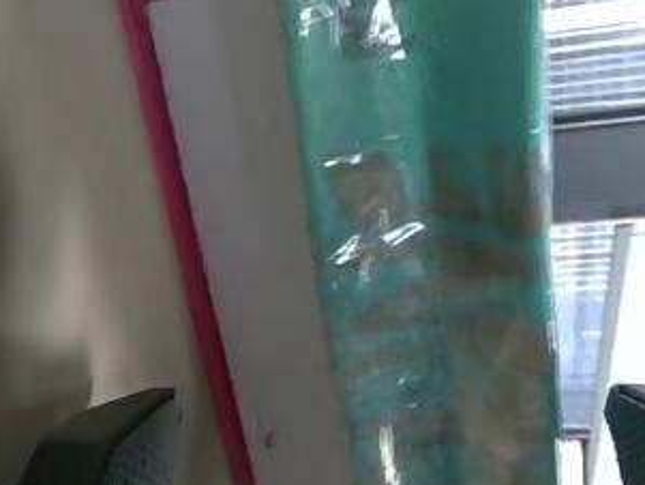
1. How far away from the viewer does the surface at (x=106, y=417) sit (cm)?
9.0 cm from the camera.
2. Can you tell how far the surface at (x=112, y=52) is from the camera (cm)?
The depth is 11.5 cm.
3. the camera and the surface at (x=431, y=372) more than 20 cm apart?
No
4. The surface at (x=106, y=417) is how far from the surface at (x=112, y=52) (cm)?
About 5.1 cm apart.
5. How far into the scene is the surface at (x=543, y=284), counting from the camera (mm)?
Close to 96 mm.
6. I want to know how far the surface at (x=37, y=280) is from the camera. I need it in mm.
About 91 mm.
